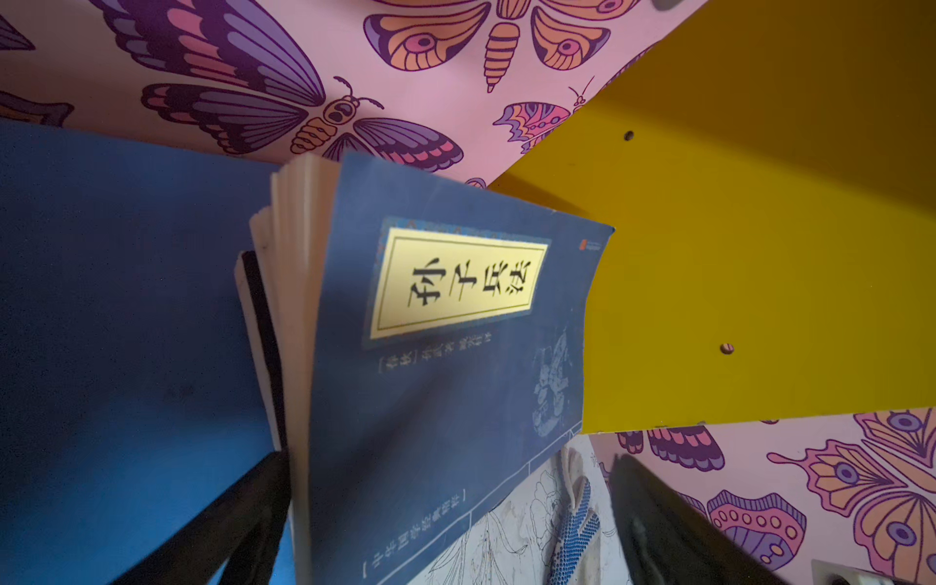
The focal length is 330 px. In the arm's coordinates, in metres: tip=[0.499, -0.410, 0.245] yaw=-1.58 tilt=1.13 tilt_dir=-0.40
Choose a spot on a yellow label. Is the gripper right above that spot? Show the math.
Yellow label: at (450, 277)
Going straight down, the gripper lands at: (406, 478)
Error right in the picture ~ -0.007 m (as if seen from straight overhead; perspective puts the point's pixel right of the landing spot)
Error up in the picture ~ 0.053 m
Picture right, in the arm's axes = (cos(yaw), sin(yaw)) = (cos(-1.58), sin(-1.58)) = (-0.009, -1.000)
Picture up, in the arm's axes = (-sin(yaw), cos(yaw)) = (1.000, -0.009)
Move = error right * picture right + error up * picture up = -0.007 * (-0.009, -1.000) + 0.053 * (1.000, -0.009) = (0.053, 0.007) m
New position = tip + move = (0.499, -0.410) + (0.053, 0.007) = (0.552, -0.403) m
Distance to move = sqrt(0.053**2 + 0.007**2) = 0.053 m
Lined up (within 0.02 m)? 0.053 >= 0.02, so no
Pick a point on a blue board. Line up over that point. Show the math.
Blue board: at (134, 427)
Going straight down, the gripper lands at: (406, 478)
Error right in the picture ~ -0.074 m
Error up in the picture ~ 0.015 m
Picture right, in the arm's axes = (cos(yaw), sin(yaw)) = (cos(-1.58), sin(-1.58)) = (-0.009, -1.000)
Picture up, in the arm's axes = (-sin(yaw), cos(yaw)) = (1.000, -0.009)
Move = error right * picture right + error up * picture up = -0.074 * (-0.009, -1.000) + 0.015 * (1.000, -0.009) = (0.016, 0.074) m
New position = tip + move = (0.499, -0.410) + (0.016, 0.074) = (0.515, -0.336) m
Distance to move = sqrt(0.016**2 + 0.074**2) = 0.076 m
Lined up already (within 0.02 m)? 0.076 >= 0.02, so no
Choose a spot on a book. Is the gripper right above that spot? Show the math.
Book: at (414, 283)
Going straight down, the gripper lands at: (406, 478)
Error right in the picture ~ -0.021 m (as if seen from straight overhead; perspective puts the point's pixel right of the landing spot)
Error up in the picture ~ 0.046 m
Picture right, in the arm's axes = (cos(yaw), sin(yaw)) = (cos(-1.58), sin(-1.58)) = (-0.009, -1.000)
Picture up, in the arm's axes = (-sin(yaw), cos(yaw)) = (1.000, -0.009)
Move = error right * picture right + error up * picture up = -0.021 * (-0.009, -1.000) + 0.046 * (1.000, -0.009) = (0.046, 0.021) m
New position = tip + move = (0.499, -0.410) + (0.046, 0.021) = (0.545, -0.389) m
Distance to move = sqrt(0.046**2 + 0.021**2) = 0.051 m
Lined up (within 0.02 m)? 0.051 >= 0.02, so no
